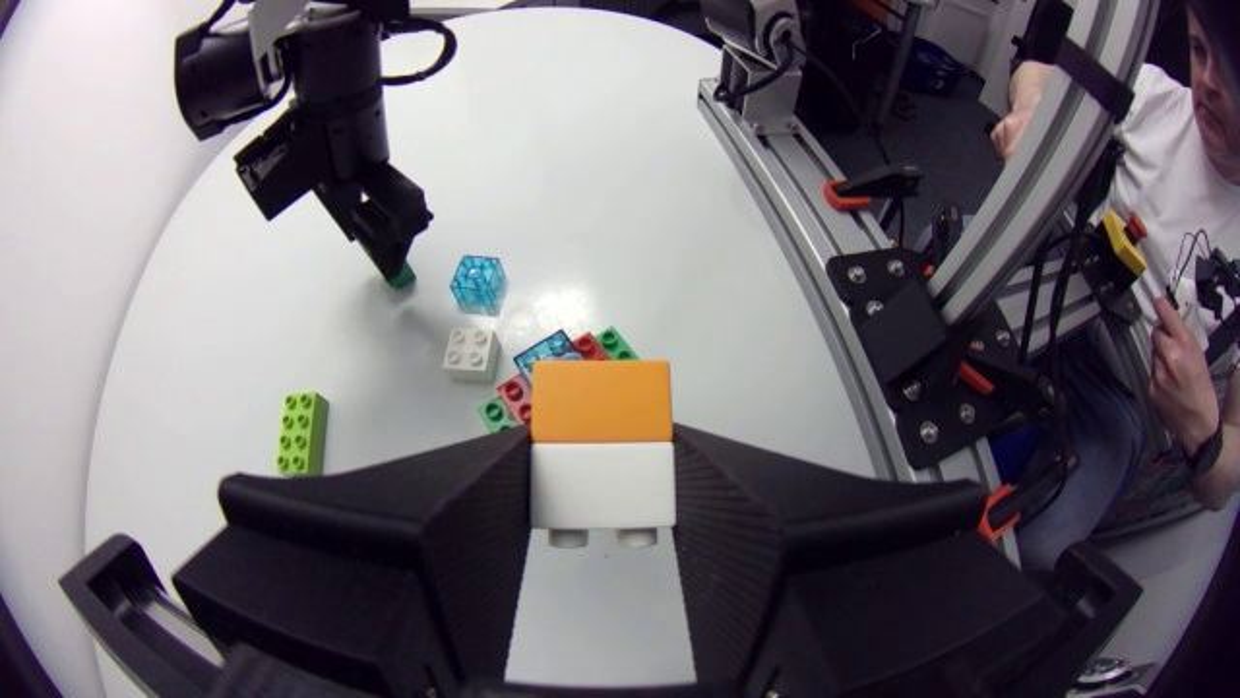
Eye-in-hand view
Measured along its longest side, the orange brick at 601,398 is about 0.030 meters.
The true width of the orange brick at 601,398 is 0.018 meters.
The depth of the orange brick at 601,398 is 0.096 meters.
